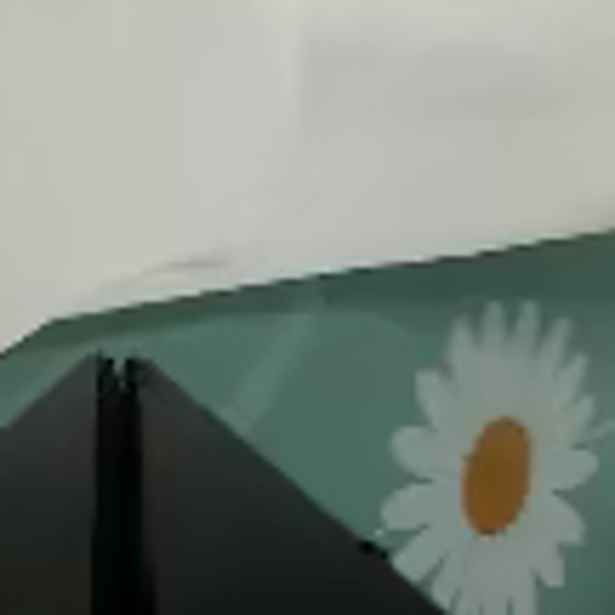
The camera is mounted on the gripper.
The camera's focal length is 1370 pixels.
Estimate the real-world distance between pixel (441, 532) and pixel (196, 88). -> 17.5 cm
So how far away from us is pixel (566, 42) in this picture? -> 47.7 cm
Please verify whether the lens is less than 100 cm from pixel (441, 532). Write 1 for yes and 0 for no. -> 1
